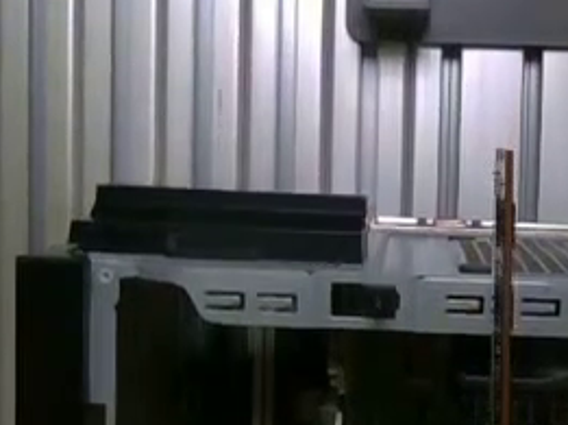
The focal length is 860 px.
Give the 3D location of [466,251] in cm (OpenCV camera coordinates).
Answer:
(6.5, 1.4, 30.2)

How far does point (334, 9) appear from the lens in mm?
411

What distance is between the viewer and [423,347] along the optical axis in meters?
0.404

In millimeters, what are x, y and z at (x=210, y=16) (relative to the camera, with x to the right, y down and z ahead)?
(-34, -93, 420)

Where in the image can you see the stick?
(501, 304)

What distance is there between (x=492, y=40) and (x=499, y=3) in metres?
0.018

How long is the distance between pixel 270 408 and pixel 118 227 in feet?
0.532

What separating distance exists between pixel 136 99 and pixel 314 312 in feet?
0.693

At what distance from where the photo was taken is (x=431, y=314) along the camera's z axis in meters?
0.244

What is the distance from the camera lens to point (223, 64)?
42.0 cm

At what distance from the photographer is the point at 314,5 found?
1.354ft

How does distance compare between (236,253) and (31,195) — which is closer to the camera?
(236,253)

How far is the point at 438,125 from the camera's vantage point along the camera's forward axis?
0.407m

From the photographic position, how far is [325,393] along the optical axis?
1.315ft

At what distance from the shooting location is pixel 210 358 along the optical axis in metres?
0.413

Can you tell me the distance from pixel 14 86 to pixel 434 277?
0.266 m
